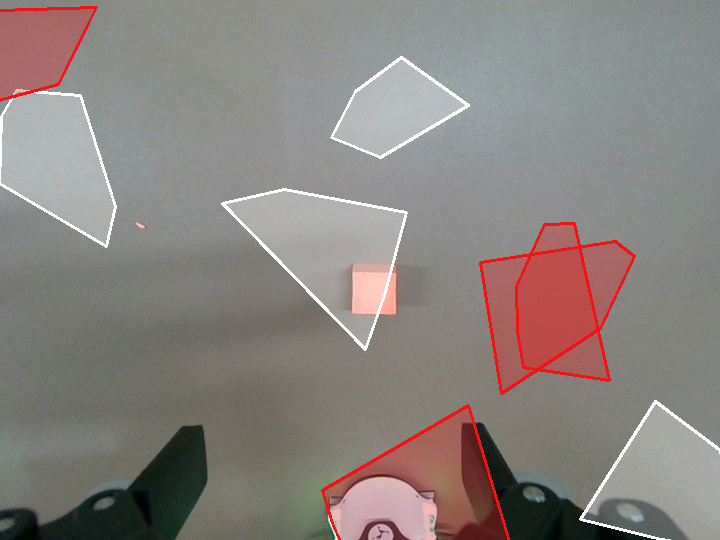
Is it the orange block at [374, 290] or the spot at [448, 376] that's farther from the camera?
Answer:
the spot at [448, 376]
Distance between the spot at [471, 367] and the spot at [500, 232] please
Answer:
21.9 cm
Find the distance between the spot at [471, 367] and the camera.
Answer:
69.4 cm
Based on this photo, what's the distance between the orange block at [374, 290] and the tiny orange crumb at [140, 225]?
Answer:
36.9 cm
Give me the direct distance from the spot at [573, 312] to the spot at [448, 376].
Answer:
21.7 cm
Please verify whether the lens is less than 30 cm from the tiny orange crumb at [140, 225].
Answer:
no
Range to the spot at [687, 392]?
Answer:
69.3 cm
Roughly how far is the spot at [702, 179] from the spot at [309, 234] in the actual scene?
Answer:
56.9 cm
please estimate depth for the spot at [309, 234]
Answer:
65.1 cm
